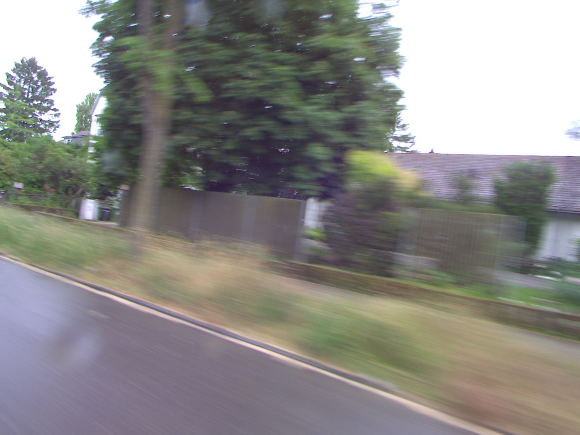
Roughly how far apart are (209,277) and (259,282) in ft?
2.74

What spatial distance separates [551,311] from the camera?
644 cm

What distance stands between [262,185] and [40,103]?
208ft

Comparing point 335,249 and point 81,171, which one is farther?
point 81,171

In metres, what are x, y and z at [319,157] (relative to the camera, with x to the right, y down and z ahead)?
(0.79, -1.56, 9.78)

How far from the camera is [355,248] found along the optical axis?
860 centimetres

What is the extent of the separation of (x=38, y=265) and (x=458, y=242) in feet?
30.9

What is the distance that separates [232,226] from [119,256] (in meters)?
3.50

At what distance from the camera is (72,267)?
730 centimetres

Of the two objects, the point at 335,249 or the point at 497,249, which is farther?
the point at 335,249

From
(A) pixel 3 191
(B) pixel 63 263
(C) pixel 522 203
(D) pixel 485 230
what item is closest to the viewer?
(B) pixel 63 263

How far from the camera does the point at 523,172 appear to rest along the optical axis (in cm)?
1738

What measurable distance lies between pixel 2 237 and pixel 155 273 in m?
5.74

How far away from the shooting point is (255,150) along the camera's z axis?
10.7m

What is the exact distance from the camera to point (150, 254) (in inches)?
281

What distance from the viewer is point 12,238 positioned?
917 centimetres

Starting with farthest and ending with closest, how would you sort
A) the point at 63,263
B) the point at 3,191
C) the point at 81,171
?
the point at 81,171 → the point at 3,191 → the point at 63,263

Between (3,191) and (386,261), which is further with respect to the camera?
(3,191)

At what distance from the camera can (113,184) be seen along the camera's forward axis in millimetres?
14579

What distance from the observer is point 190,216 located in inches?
457

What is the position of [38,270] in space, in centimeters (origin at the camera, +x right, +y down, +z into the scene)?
(-512, 104, 717)

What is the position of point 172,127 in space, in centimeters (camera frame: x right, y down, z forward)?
(-376, -276, 1142)

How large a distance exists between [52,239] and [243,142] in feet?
18.1
